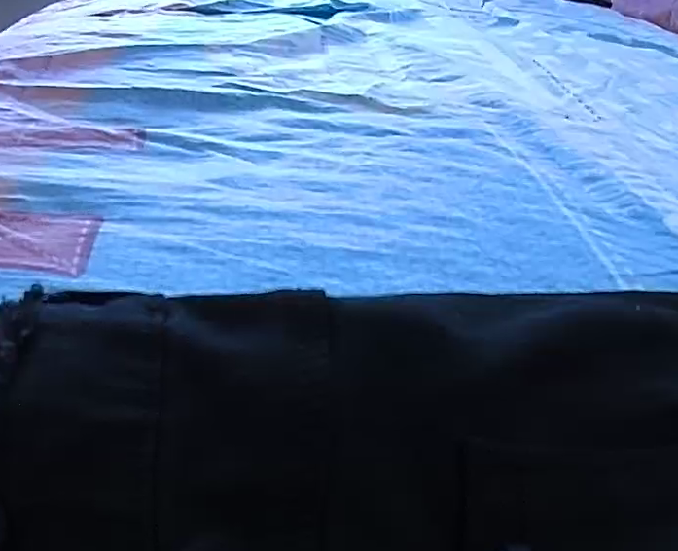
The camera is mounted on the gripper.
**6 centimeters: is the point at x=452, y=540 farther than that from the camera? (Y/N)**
Y

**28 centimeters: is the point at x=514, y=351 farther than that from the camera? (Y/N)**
N

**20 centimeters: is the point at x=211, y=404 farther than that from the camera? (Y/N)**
N

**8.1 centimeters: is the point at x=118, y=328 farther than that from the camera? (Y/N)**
Y

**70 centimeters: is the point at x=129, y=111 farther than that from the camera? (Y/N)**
N

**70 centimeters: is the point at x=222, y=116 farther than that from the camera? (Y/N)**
N

